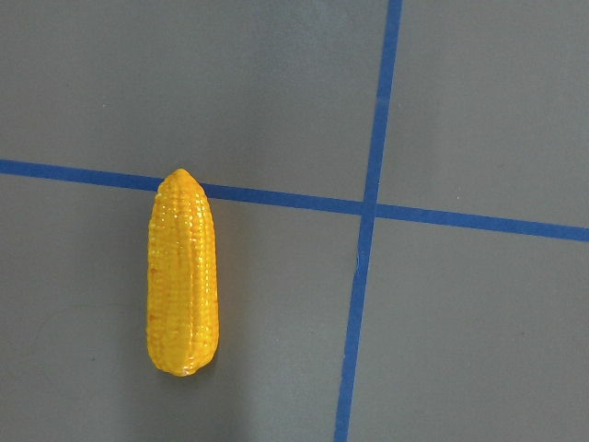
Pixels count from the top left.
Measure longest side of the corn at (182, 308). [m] Around 0.135 m, longest side.
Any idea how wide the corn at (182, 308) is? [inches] 1.7 in
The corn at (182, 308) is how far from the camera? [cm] Roughly 27.1 cm from the viewpoint.
